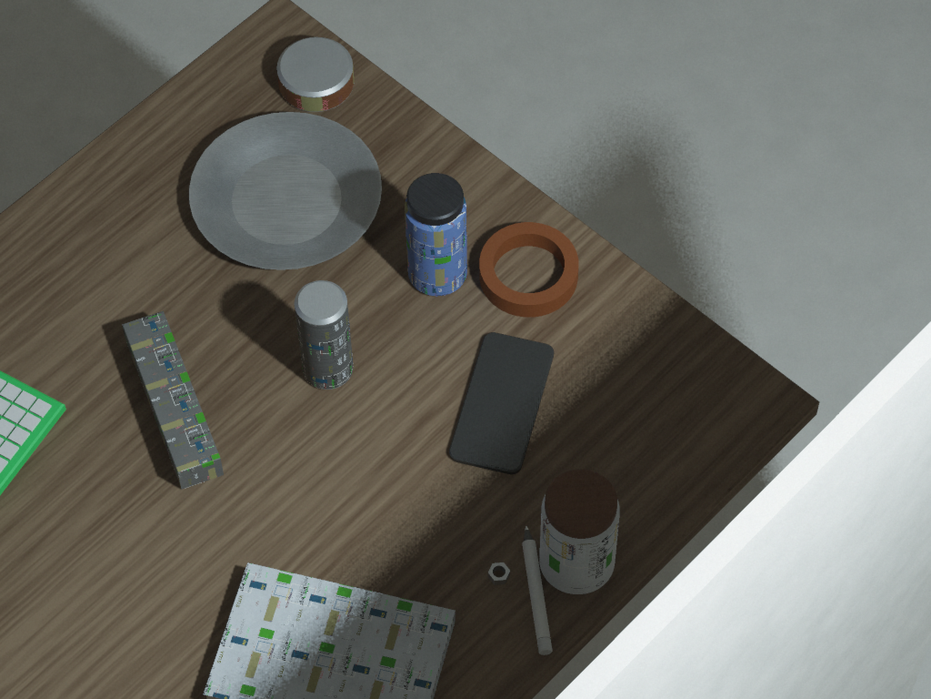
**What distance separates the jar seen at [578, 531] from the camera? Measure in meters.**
2.27 metres.

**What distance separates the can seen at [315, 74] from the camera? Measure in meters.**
2.68 metres.

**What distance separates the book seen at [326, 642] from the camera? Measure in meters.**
2.33 metres.

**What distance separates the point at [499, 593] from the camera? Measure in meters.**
2.38 metres.

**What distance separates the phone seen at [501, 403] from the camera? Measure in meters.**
2.49 metres.

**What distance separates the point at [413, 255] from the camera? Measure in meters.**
2.51 metres.

